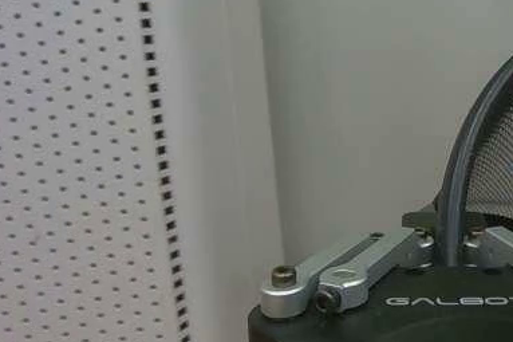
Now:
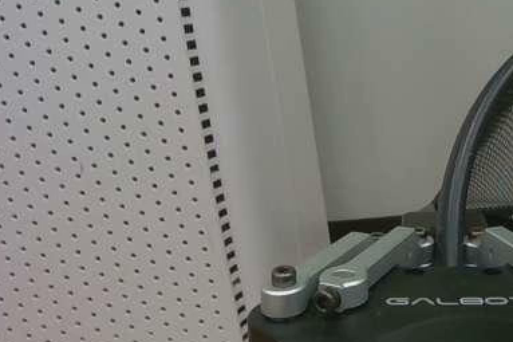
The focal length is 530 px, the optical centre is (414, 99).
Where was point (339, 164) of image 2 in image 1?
[301, 216]
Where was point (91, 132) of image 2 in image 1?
[48, 198]
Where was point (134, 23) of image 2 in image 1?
[101, 94]
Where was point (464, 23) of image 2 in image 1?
[430, 83]
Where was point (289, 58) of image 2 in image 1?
[255, 119]
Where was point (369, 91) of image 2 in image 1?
[334, 145]
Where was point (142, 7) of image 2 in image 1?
[110, 79]
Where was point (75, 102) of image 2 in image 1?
[34, 168]
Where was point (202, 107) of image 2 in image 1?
[164, 178]
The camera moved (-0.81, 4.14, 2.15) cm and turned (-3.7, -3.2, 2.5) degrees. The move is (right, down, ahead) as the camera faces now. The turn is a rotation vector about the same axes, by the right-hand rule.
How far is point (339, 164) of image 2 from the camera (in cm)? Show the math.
Match in image 1: (301, 216)
Lens distortion: small
With the camera's turn undone = (301, 216) rotated by (3.7, 3.2, -2.5) degrees = (337, 184)
Disparity in y = 184 - 164 = 20 px
Pixels from centre = 184 - 99 = 85 px
Depth = (focal length · move down - pixels from centre · move ahead) / disparity = (530 · 4.14 - 85 · 2.15) / 20 = (2194.2 - 182.75) / 20 = 2011.45 / 20 = 100.6 cm
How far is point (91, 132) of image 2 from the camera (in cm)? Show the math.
Match in image 1: (48, 198)
Lens distortion: small
With the camera's turn undone = (48, 198) rotated by (3.7, 3.2, -2.5) degrees = (97, 175)
Disparity in y = 175 - 132 = 43 px
Pixels from centre = 175 - 99 = 76 px
Depth = (focal length · move down - pixels from centre · move ahead) / disparity = (530 · 4.14 - 76 · 2.15) / 43 = (2194.2 - 163.4) / 43 = 2030.8 / 43 = 47.2 cm
